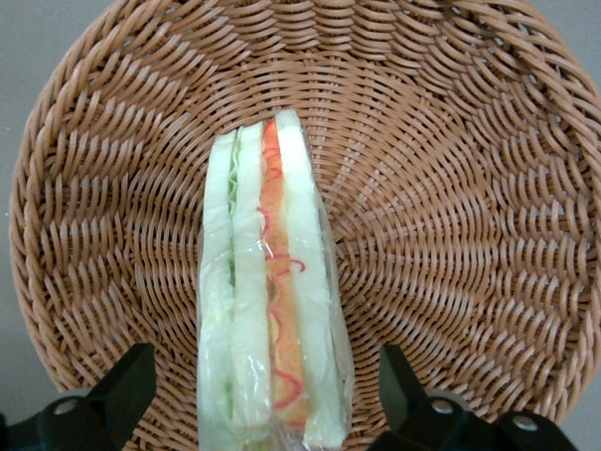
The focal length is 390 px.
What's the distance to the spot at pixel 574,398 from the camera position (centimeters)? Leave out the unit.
18.5
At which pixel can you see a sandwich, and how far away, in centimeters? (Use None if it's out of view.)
271,311, 13.3 cm
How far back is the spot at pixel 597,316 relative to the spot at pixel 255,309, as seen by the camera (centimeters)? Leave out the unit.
4.0
